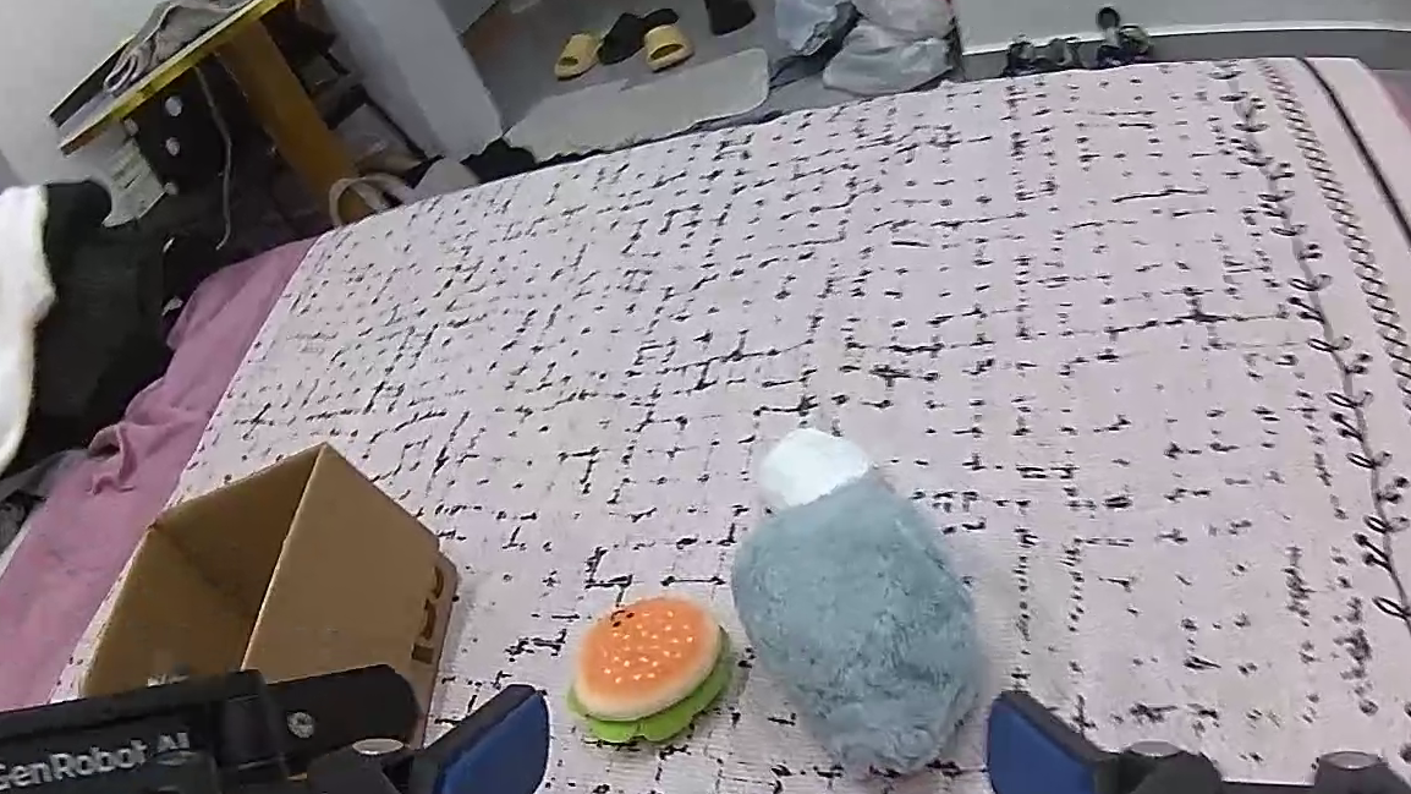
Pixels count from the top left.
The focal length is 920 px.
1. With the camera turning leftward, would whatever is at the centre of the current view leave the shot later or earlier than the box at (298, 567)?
earlier
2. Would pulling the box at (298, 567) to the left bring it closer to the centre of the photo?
no
